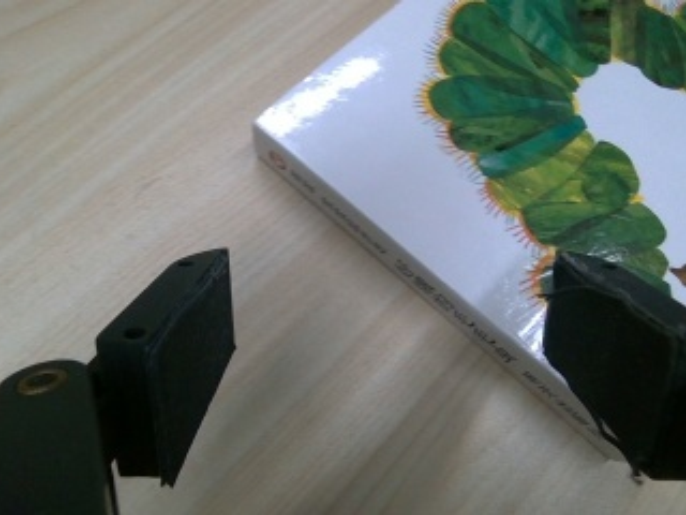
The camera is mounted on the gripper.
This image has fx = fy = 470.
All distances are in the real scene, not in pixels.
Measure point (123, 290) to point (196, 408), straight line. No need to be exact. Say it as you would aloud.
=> Six centimetres
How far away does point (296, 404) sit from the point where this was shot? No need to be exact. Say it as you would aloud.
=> Twelve centimetres
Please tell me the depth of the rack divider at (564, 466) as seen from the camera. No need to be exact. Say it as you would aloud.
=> Not found
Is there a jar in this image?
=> No
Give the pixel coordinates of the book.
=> (541, 129)
